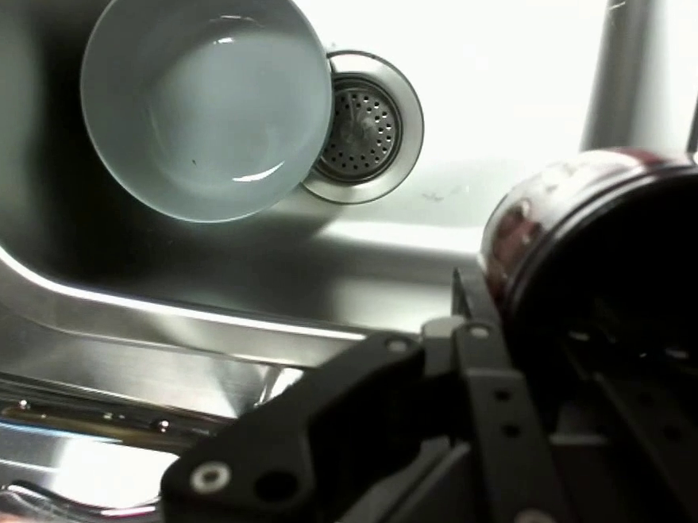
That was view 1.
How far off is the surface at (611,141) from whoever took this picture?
15.9 inches.
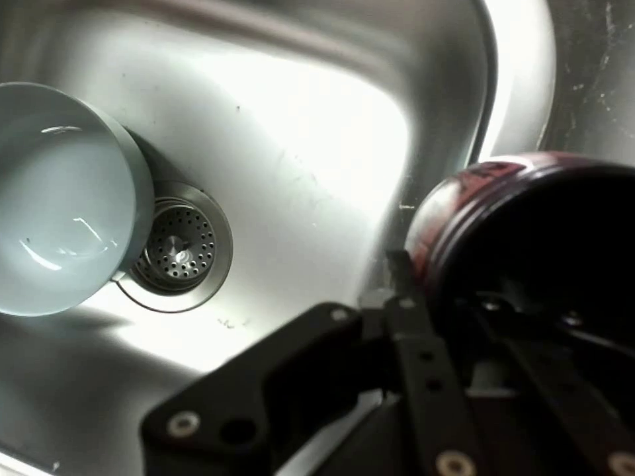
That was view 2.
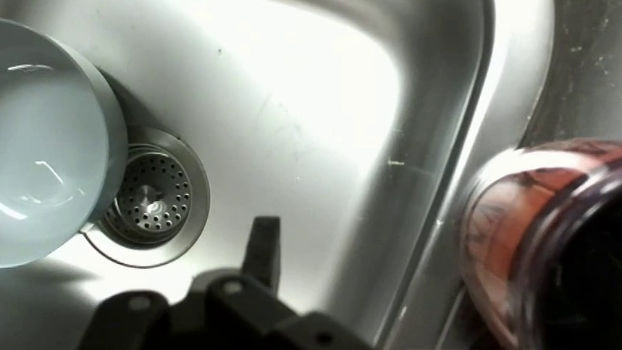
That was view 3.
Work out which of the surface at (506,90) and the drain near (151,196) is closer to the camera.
The surface at (506,90).
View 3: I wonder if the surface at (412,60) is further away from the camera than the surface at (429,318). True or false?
True.
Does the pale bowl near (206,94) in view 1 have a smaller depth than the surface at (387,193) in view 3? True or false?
False.
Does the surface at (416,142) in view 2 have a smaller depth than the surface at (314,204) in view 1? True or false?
True.
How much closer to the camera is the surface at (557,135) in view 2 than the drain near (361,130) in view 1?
8.7 inches.
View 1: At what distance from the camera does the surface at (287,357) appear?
13.3 inches.
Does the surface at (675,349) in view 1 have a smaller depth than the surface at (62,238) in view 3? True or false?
True.
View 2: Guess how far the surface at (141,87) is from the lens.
16.8 inches.
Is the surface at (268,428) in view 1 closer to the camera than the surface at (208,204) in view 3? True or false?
True.
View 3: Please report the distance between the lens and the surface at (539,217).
6.4 inches.
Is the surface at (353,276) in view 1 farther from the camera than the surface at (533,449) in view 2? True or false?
True.
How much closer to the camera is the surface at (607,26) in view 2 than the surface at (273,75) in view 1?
8.8 inches.
